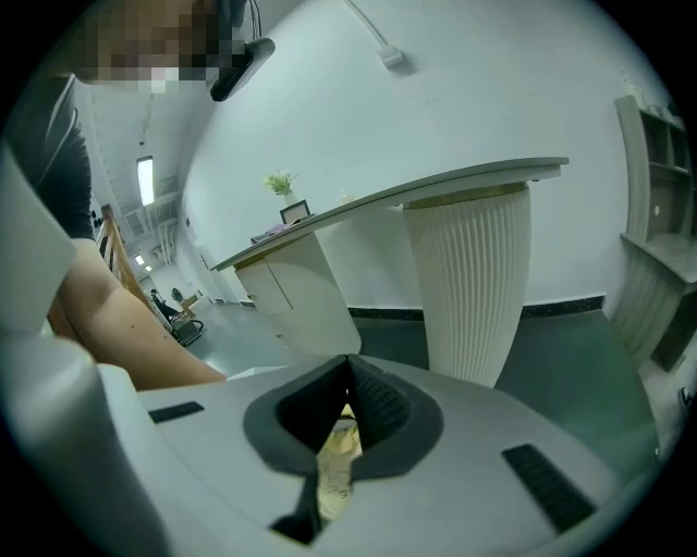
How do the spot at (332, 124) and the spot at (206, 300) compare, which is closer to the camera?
spot at (332, 124)
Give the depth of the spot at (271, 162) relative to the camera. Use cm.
87.4
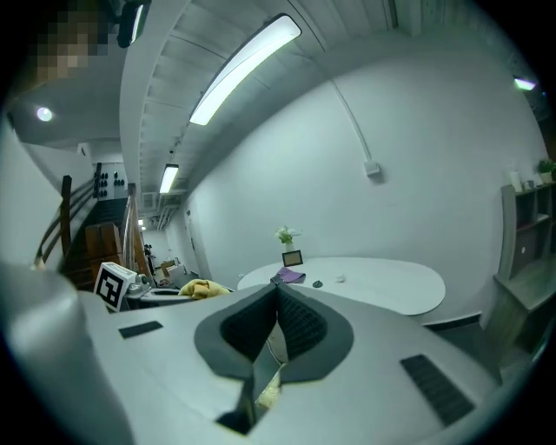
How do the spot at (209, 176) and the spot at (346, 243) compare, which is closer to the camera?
spot at (346, 243)
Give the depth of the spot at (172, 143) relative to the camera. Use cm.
148.7
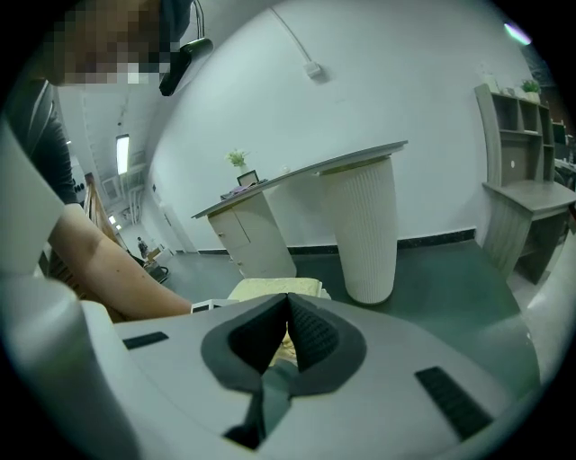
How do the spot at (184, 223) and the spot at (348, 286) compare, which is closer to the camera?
spot at (348, 286)
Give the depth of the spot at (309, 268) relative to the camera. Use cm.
109.6
